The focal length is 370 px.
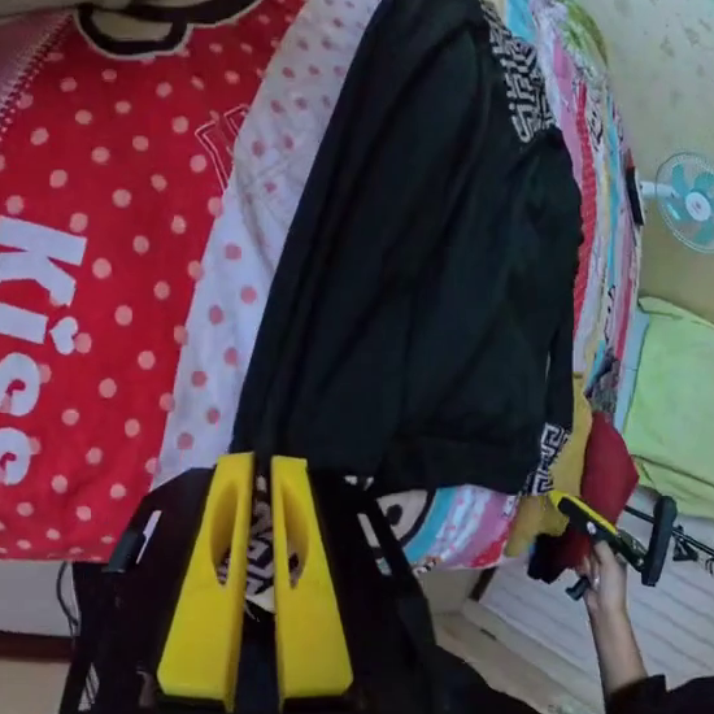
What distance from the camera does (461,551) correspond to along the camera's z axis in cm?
44.9

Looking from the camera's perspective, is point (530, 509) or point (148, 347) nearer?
point (148, 347)

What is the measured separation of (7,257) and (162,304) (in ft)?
0.263

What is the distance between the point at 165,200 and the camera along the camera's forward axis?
6.39 inches

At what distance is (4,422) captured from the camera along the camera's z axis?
11.6 cm

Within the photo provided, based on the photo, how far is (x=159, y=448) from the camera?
0.567ft

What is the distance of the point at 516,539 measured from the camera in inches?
22.75

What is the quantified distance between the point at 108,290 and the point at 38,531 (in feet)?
0.454

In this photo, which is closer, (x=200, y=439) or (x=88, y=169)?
(x=88, y=169)

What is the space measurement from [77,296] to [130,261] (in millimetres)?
31

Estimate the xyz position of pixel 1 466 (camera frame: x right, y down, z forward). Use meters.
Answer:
(-0.170, 0.041, 0.115)

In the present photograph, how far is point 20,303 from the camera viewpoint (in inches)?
4.69

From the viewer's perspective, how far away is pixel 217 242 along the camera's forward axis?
184mm

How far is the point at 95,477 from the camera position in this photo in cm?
15.0

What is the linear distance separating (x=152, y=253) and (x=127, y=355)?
2.05 inches

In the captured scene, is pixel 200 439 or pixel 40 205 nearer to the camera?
pixel 40 205

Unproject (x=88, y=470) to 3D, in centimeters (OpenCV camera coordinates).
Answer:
(-13.7, 5.2, 14.6)

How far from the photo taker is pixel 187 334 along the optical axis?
7.04 inches

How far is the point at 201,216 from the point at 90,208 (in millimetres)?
56

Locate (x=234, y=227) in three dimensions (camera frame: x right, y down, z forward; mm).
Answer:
(-61, -72, 189)

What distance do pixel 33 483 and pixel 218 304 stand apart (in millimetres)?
138
